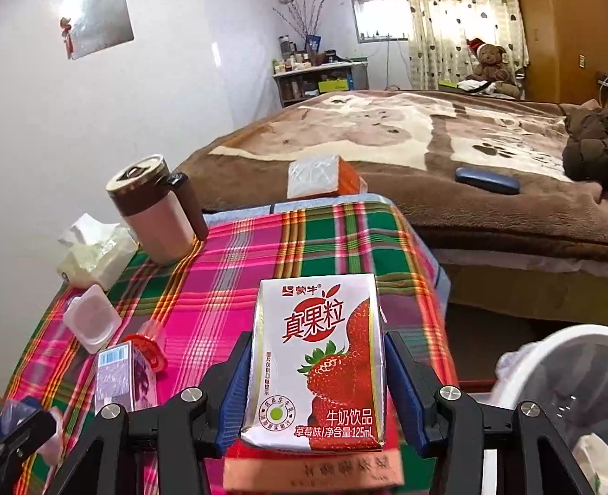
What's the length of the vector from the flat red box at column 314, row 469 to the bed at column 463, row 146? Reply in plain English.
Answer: I'd say 82 cm.
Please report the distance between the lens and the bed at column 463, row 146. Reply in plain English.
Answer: 68 cm.
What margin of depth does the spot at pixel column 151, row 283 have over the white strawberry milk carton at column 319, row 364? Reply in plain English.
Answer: The spot at pixel column 151, row 283 is 24 cm farther back.
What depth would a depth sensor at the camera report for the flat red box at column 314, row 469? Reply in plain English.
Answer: It's 13 cm away.
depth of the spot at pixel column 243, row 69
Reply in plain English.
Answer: Estimated at 182 cm.
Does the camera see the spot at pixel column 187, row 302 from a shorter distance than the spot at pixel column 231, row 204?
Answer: Yes
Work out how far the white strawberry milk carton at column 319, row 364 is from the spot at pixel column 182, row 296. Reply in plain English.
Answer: Straight line: 25 cm.
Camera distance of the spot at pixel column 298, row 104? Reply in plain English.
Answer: About 134 cm from the camera.
